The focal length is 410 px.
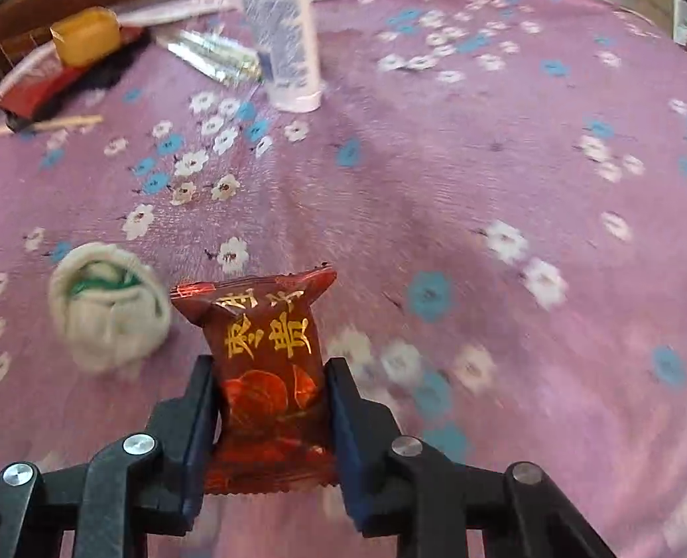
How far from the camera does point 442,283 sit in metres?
0.202

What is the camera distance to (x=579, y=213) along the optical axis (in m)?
0.218

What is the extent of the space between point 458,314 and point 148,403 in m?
0.157

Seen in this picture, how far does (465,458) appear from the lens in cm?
15.8

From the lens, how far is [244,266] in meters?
0.213

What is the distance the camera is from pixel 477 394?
17.2cm

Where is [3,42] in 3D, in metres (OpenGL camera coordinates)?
(-0.894, 0.659, -0.673)

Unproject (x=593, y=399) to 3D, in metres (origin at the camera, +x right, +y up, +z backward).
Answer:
(0.123, -0.058, -0.164)

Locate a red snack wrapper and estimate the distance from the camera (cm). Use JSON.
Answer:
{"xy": [267, 368], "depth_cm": 10.0}

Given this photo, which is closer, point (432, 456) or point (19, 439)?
point (432, 456)

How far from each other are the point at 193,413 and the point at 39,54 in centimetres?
52.2

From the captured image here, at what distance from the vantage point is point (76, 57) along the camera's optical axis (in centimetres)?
29.4

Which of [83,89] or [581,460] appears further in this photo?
[83,89]

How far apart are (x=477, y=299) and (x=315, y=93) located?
0.180 metres

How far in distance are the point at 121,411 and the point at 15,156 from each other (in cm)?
31.3

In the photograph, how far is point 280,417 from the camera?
0.097 meters

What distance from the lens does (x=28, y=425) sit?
0.166 m

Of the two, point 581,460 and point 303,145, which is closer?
point 581,460
